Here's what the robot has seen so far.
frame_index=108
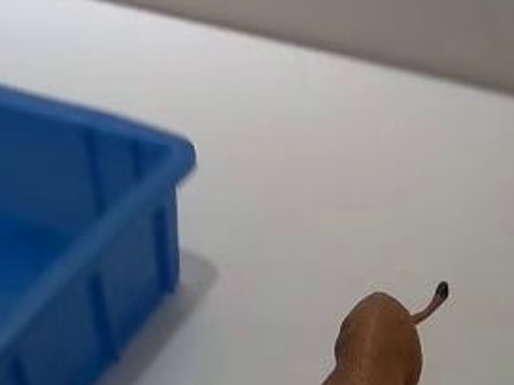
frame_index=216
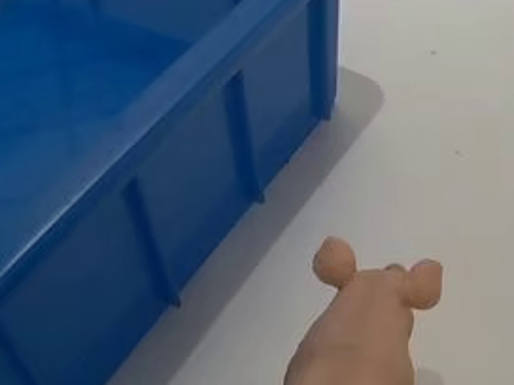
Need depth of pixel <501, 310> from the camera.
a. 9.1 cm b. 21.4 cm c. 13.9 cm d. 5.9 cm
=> b
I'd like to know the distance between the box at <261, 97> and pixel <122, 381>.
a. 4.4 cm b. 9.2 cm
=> b
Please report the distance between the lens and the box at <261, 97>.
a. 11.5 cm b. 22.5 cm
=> b
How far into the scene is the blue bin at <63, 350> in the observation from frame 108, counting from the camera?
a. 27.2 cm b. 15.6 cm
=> a
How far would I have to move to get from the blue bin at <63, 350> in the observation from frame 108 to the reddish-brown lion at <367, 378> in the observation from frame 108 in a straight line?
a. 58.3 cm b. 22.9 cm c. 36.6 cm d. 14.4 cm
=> d
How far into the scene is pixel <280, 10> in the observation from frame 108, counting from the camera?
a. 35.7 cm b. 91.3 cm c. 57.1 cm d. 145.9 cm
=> c
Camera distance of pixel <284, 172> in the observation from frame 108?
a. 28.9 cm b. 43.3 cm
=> b
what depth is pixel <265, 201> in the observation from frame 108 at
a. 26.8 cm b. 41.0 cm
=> b
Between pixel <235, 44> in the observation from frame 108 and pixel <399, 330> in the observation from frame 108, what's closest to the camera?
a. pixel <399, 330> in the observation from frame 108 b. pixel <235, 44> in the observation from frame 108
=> a
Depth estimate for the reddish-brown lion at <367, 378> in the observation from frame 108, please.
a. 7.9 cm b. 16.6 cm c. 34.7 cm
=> b
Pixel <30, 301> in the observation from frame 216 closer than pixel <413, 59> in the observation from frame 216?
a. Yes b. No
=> a
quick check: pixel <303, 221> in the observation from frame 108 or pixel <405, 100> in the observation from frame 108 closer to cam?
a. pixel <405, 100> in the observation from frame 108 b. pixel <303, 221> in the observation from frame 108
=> b
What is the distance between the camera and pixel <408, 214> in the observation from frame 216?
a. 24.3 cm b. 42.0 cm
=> a
